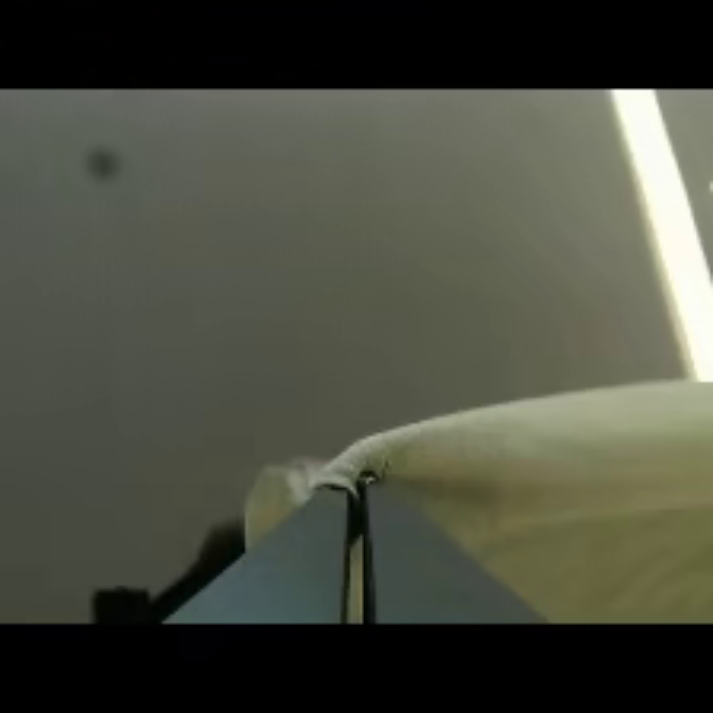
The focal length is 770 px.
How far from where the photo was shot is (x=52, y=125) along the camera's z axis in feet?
1.238

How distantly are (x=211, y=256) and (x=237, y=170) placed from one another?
1.99 inches

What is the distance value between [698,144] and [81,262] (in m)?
0.368

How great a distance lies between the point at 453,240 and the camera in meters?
0.404

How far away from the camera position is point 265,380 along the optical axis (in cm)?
36.0

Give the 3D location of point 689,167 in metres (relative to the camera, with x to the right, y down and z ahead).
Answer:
(0.214, -0.121, 0.458)

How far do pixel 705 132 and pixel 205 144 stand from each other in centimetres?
30.6

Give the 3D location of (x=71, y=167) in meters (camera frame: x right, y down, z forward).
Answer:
(-0.127, -0.099, 0.373)

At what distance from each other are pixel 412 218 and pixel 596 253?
0.107 meters

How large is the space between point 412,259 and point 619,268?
0.120 m

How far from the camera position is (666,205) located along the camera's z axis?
0.445 m

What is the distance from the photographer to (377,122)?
0.418 metres

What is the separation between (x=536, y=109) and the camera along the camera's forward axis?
445 mm

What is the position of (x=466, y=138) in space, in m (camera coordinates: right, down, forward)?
(0.075, -0.129, 0.428)

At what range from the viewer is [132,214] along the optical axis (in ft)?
1.219

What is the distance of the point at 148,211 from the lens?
1.226 ft

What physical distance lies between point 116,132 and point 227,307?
0.108 metres

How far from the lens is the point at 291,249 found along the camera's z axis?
0.383m
